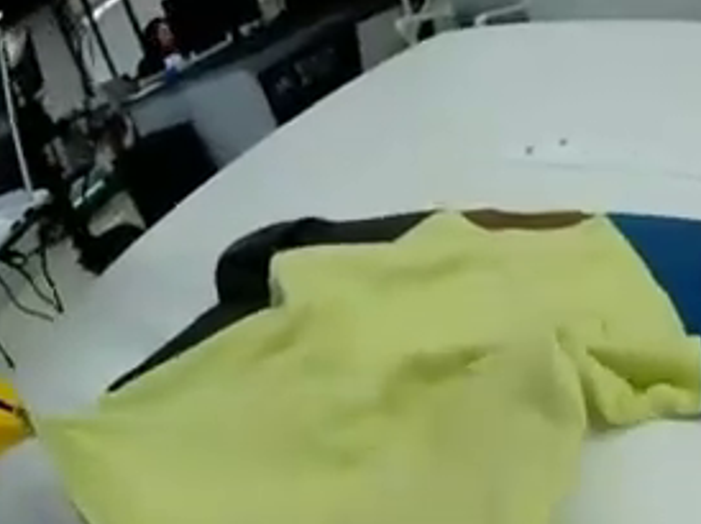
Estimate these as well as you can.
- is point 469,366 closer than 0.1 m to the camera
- no
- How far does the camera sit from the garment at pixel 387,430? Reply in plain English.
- In camera coordinates, the garment at pixel 387,430 has a depth of 0.269 m.
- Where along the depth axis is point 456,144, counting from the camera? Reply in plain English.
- Along the camera's viewing axis, point 456,144 is 0.558 m out.
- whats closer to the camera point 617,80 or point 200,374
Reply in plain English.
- Of point 617,80 and point 200,374, the camera is closer to point 200,374.
